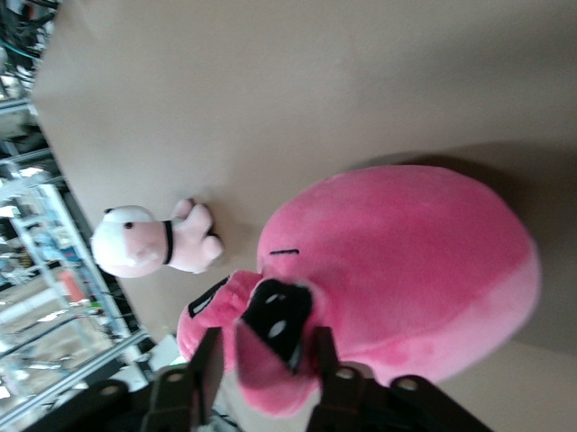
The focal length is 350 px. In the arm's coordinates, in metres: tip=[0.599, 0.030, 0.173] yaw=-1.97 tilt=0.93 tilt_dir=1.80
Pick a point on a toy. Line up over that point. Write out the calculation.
Toy: pixel (407, 258)
Spot straight below the gripper: (446, 205)
Gap right in the picture: about 0.026 m (measured parallel to the ground, though from here the point appears left of the landing spot)
Gap up in the picture: about 0.026 m (measured parallel to the ground, though from here the point appears below the landing spot)
Picture right, in the arm's axes = (cos(yaw), sin(yaw)) = (cos(-1.97), sin(-1.97)) = (-0.389, -0.921)
Picture up, in the arm's axes = (-sin(yaw), cos(yaw)) = (0.921, -0.389)
Move = gap right * picture right + gap up * picture up = 0.026 * (-0.389, -0.921) + 0.026 * (0.921, -0.389) = (0.014, -0.034) m
Goal = tip + move = (0.599, 0.030) + (0.014, -0.034) = (0.613, -0.004) m
Distance to move = sqrt(0.014^2 + (-0.034)^2) = 0.037 m
Lined up to begin with (within 0.02 m)? 0.037 >= 0.02, so no
